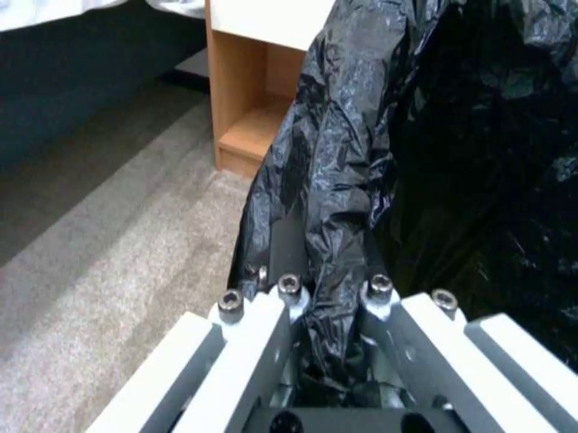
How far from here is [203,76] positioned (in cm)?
112.0

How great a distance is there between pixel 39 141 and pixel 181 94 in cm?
65.9

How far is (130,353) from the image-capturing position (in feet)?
1.543

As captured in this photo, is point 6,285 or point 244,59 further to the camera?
point 244,59

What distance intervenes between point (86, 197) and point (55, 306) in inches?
9.71

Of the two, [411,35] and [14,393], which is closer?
[411,35]

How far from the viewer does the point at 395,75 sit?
122 millimetres

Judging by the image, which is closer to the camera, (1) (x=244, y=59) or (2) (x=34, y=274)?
(2) (x=34, y=274)

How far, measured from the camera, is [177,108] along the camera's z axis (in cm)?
100.5

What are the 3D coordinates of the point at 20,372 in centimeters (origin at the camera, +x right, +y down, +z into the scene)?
(-40.6, 17.9, 43.8)

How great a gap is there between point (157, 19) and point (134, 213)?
325 mm

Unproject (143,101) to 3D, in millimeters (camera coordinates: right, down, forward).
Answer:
(-506, -295, 1015)

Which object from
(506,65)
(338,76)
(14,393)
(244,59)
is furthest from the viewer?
(244,59)

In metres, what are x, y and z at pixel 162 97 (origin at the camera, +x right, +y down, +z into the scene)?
(-0.457, -0.319, 1.054)

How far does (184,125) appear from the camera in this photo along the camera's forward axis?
3.082 feet

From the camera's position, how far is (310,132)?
12.7 centimetres

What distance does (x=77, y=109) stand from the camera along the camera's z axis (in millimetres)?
512

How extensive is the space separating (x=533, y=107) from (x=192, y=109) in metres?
1.005

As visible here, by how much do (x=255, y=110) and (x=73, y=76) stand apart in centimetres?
48.7

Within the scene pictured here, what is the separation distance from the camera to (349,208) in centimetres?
10.2

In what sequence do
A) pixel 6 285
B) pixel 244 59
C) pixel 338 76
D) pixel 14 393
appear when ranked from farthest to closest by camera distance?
1. pixel 244 59
2. pixel 6 285
3. pixel 14 393
4. pixel 338 76

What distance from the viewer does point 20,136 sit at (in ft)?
1.422

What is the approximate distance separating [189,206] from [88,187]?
0.848ft
